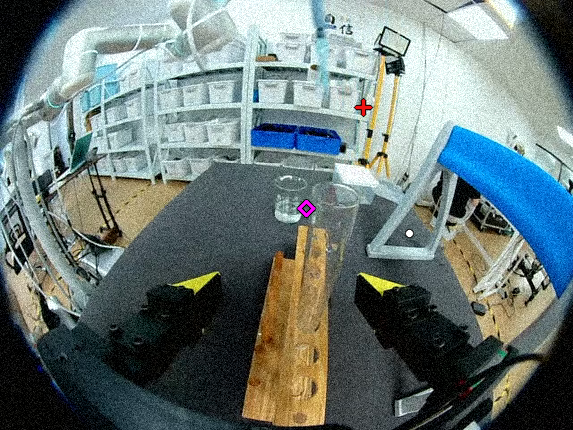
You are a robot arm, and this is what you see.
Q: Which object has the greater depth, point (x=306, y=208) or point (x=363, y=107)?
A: point (x=363, y=107)
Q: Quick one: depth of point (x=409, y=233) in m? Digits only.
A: 0.39
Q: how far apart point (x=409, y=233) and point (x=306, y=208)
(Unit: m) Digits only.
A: 0.26
